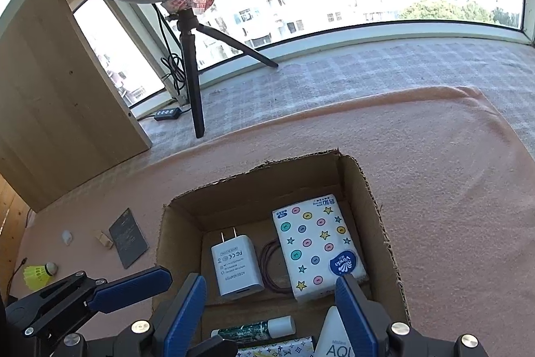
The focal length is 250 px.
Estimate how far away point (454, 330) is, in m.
0.145
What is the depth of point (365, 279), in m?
0.173
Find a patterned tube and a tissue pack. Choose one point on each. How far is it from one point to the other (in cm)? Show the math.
Patterned tube: at (275, 354), depth ≈ 17.3 cm
Tissue pack: at (317, 246), depth ≈ 18.1 cm
Gap in the image plane ≈ 9.1 cm
Depth gap = 18.1 - 17.3 = 0.8 cm
Straight-line distance = sqrt(gap in the image plane^2 + depth gap^2) = sqrt(9.1^2 + 0.8^2) = 9.1 cm
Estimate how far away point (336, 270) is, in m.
0.169
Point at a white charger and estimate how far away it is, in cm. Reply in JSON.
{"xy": [237, 266], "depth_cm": 20.2}
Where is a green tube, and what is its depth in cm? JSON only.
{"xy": [254, 327], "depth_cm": 18.5}
